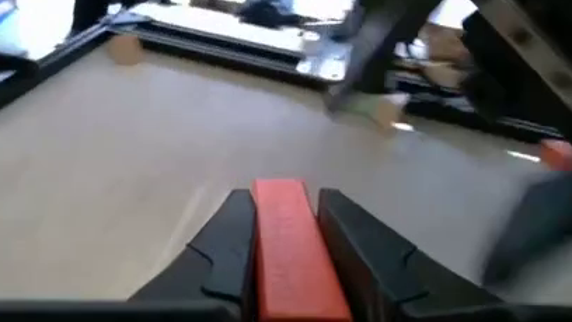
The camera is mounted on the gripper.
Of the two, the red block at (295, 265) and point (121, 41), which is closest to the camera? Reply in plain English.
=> In the comparison between the red block at (295, 265) and point (121, 41), the closer to the camera is the red block at (295, 265).
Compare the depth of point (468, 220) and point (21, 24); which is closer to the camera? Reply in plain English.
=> Weighing point (468, 220) against point (21, 24) for camera distance, the nearer is point (468, 220).
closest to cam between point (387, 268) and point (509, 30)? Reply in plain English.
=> Between point (387, 268) and point (509, 30), the one more in the foreground is point (387, 268).
